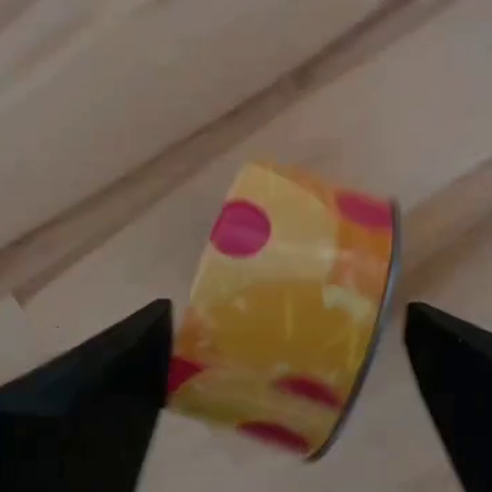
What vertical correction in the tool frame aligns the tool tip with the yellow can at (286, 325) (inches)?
Around 0.6 inches up, I think.
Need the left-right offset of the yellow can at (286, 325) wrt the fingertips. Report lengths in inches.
0.2 inches to the left, more or less.
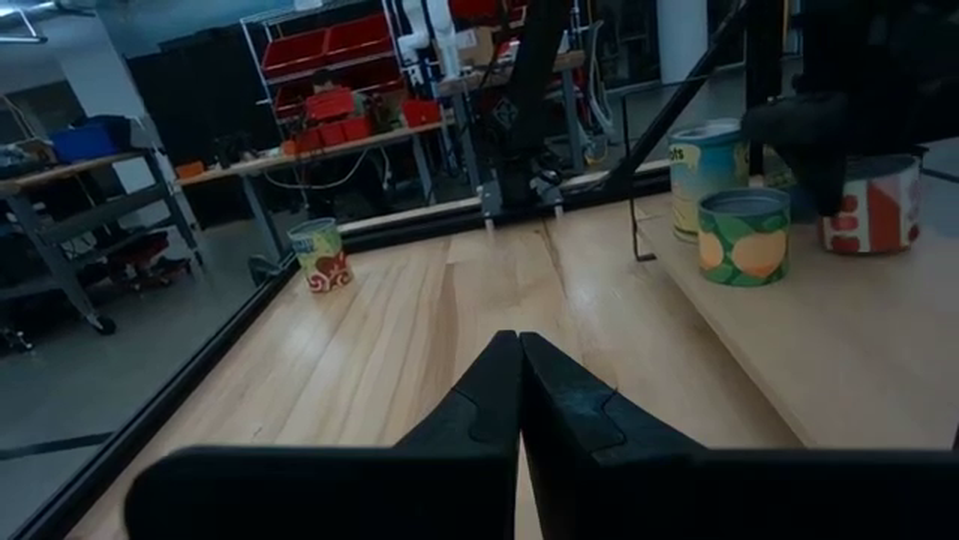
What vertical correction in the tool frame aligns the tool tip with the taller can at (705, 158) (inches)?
Around 0.3 inches up, I think.
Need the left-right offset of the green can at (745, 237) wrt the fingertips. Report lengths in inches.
7.1 inches to the right, more or less.
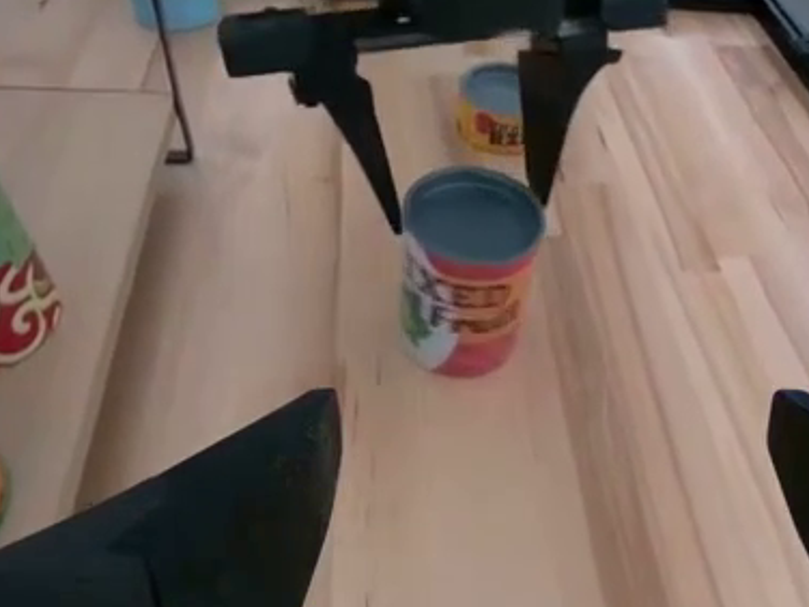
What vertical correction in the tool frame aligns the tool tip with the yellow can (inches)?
Around 0.3 inches up, I think.
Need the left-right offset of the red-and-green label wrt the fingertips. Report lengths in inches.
1.0 inches to the left, more or less.
